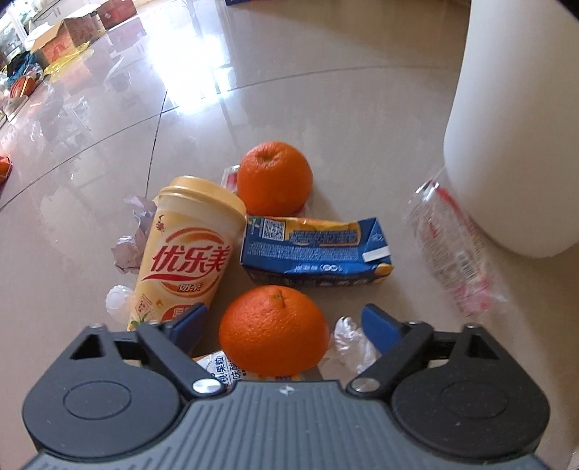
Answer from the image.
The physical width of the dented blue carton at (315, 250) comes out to 5.2 centimeters.
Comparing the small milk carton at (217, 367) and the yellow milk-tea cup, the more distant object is the yellow milk-tea cup.
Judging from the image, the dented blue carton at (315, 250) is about 11.3 centimeters long.
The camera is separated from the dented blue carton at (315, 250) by 20.2 centimeters.
